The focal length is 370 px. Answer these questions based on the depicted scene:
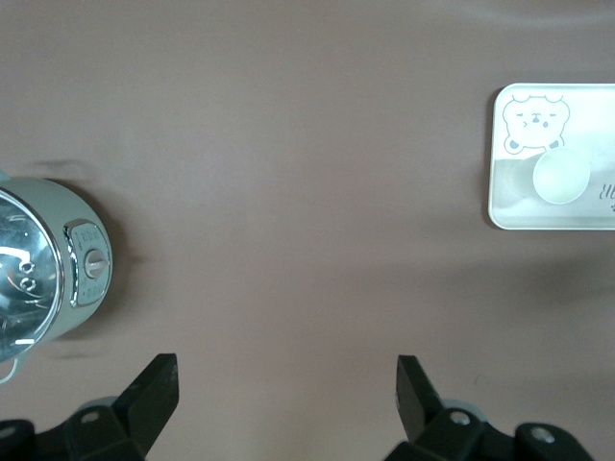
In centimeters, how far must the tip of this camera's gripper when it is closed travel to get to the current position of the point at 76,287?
44.3

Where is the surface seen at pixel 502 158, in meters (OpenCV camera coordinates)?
(0.298, -0.118, 0.576)

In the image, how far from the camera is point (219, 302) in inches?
23.95

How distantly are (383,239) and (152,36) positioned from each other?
47.5 cm

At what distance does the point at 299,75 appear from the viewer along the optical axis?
0.567m

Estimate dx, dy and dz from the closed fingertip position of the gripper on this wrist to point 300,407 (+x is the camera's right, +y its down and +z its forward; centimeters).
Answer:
(-0.7, 23.1, 46.3)

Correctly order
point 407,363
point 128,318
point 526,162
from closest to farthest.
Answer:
point 407,363
point 526,162
point 128,318

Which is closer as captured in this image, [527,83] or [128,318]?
[527,83]

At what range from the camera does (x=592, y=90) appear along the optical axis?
56.1cm

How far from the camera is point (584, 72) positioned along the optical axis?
1.850 ft

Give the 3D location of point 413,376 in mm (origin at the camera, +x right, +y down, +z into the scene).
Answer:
(36, 50, 131)

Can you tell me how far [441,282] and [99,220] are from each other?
0.544 metres

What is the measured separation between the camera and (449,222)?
1.938 feet

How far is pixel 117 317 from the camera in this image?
612mm

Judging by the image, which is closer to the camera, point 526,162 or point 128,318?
point 526,162

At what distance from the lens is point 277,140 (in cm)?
57.8

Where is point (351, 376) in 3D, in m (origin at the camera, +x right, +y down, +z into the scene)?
(0.068, 0.236, 0.621)

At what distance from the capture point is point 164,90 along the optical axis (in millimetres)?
571

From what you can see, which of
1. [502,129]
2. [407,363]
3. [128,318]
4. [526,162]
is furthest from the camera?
[128,318]

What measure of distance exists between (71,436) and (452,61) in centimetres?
62.8

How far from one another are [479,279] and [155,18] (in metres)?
0.647

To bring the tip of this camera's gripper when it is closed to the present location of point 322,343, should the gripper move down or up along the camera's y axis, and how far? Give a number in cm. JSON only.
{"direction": "down", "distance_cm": 11.7}

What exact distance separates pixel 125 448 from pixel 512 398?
2.275ft

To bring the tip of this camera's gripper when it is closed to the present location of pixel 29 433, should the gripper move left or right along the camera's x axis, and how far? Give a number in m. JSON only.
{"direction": "left", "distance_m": 0.069}

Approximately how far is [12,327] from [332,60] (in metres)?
0.605

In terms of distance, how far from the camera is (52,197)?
50.7 centimetres
